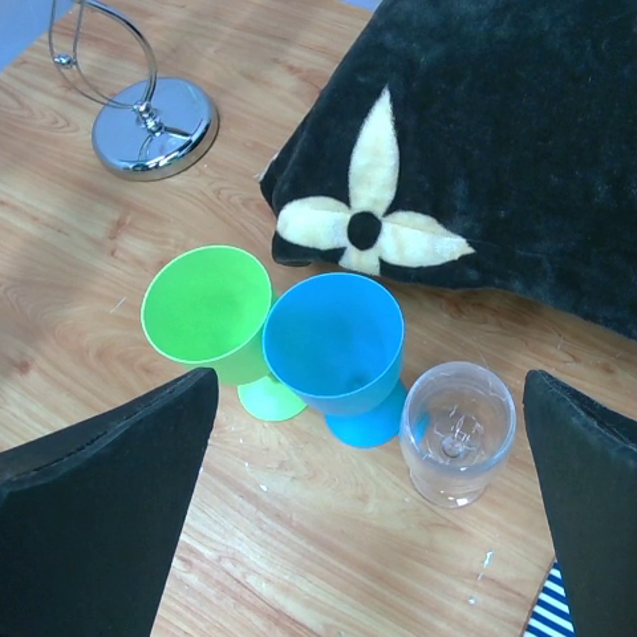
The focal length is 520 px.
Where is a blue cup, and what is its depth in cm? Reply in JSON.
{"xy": [333, 337], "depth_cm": 36.1}
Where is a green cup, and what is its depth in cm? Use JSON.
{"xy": [210, 299], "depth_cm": 37.2}
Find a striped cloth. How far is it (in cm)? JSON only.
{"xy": [551, 617], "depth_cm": 37.3}
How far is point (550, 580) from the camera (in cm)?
38.6
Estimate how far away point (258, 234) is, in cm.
54.6
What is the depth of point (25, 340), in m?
0.513
